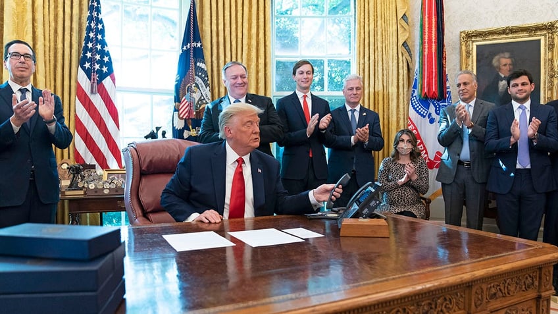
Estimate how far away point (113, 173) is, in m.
4.05
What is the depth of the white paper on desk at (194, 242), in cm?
171.2
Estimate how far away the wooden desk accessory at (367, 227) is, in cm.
187.0
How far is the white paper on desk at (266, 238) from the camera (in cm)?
180.0
